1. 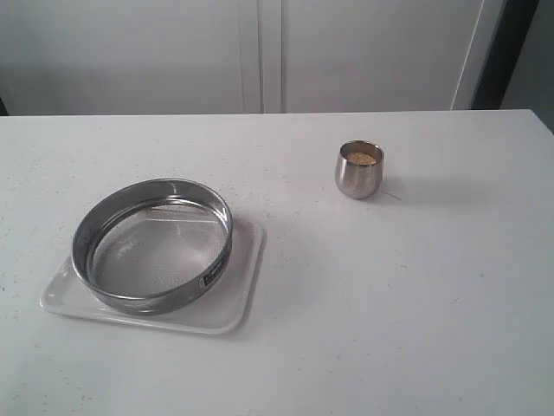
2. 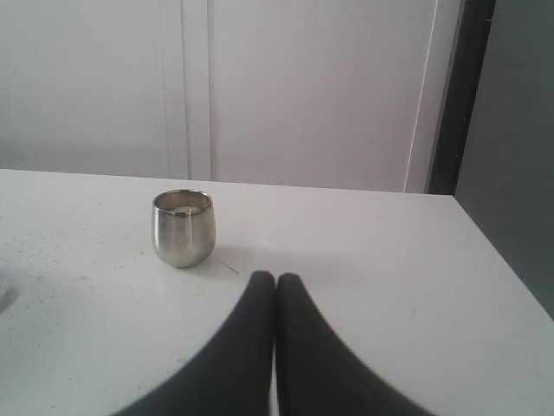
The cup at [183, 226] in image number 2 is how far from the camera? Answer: I'd say 49.3 cm.
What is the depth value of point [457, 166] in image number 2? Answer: About 96.8 cm.
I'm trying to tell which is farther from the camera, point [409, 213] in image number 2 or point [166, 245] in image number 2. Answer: Point [409, 213] in image number 2 is farther.
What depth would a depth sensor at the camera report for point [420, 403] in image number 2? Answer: I'd estimate 35.7 cm.
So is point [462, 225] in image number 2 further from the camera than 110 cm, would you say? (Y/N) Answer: N
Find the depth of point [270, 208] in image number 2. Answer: Close to 69.4 cm.
